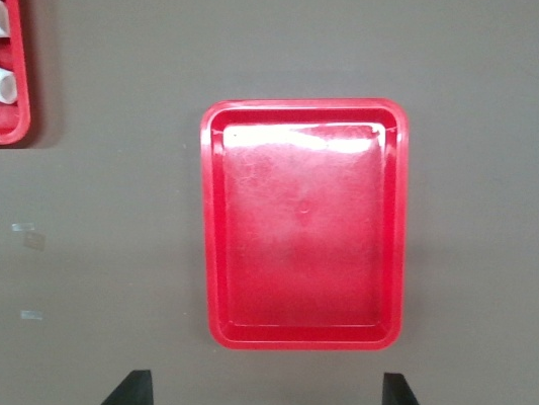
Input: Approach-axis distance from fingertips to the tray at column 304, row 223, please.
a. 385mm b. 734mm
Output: a
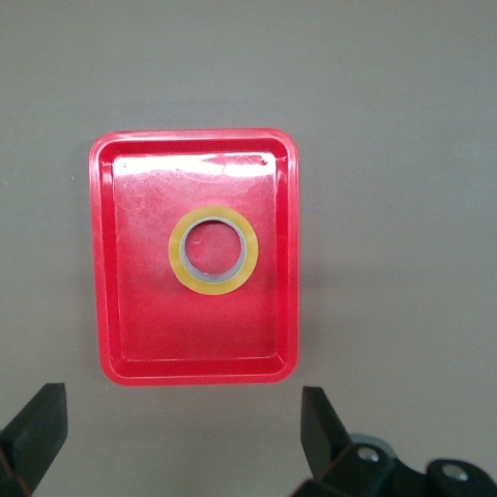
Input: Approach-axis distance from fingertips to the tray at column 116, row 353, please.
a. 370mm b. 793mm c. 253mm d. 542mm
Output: a
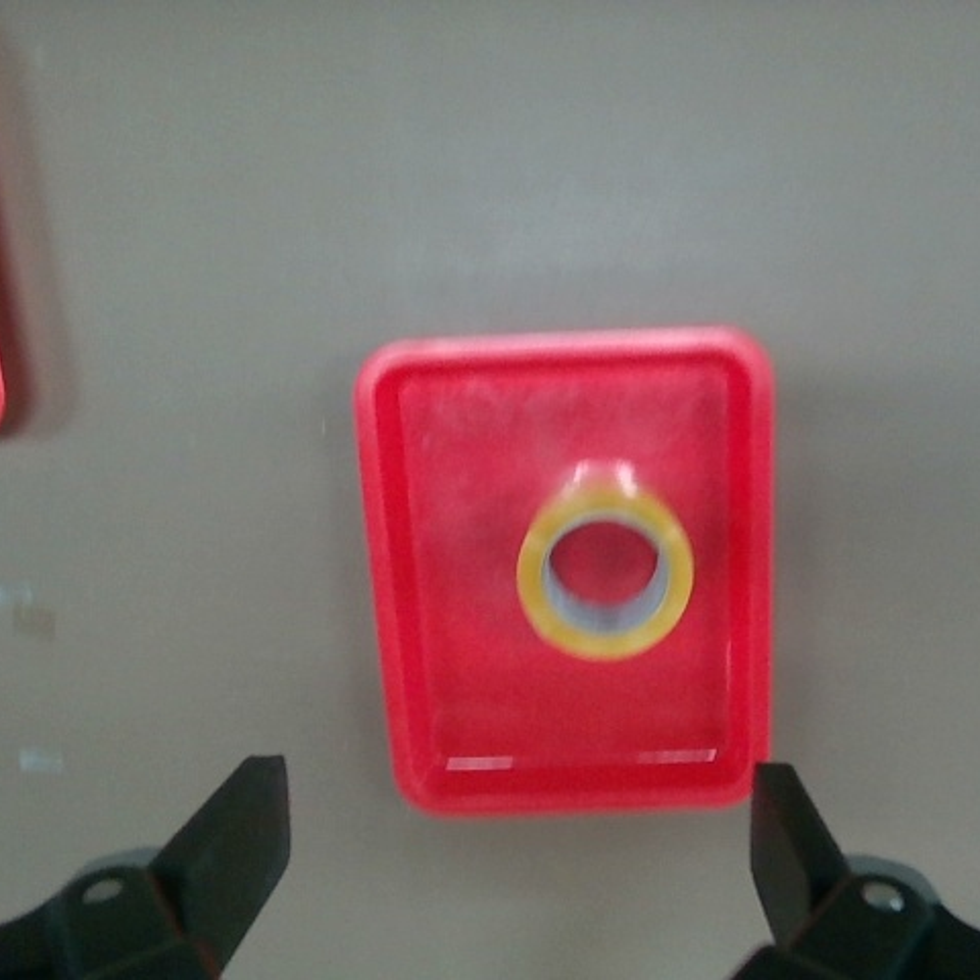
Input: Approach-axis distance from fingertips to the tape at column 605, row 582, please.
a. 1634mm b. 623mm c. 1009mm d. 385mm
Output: d
